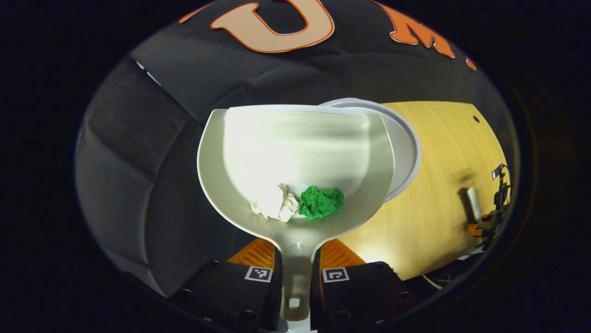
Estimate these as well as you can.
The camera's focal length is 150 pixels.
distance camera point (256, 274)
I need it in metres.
About 0.061 metres.

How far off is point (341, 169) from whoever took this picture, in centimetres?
About 15.0 centimetres.

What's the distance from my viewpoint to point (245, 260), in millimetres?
About 80 millimetres.

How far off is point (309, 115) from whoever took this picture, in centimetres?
About 14.2 centimetres.

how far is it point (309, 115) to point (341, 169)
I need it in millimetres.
About 72 millimetres.

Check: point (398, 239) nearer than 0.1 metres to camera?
No.

